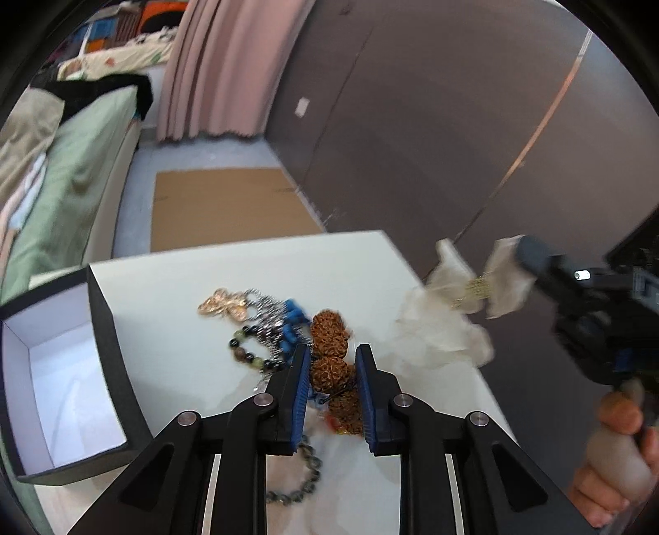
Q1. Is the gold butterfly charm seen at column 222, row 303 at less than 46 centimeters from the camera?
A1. yes

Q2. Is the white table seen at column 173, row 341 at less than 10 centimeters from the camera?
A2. no

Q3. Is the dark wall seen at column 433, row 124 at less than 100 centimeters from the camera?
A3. yes

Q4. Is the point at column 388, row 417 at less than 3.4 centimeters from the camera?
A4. no

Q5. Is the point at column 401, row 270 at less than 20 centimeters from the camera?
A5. no

